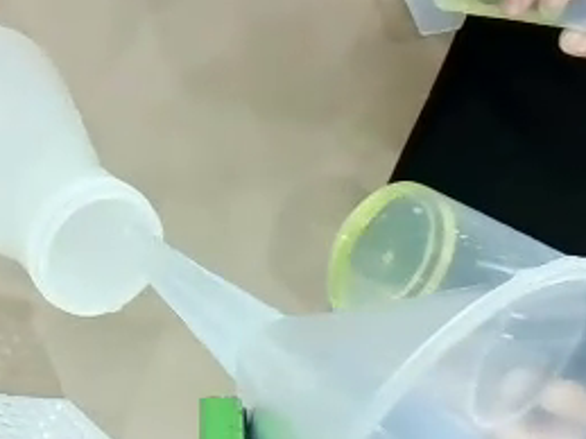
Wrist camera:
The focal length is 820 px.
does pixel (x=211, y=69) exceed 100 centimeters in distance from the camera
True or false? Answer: false
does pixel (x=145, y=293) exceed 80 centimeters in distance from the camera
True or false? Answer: false
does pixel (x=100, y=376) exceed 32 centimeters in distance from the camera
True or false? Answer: true
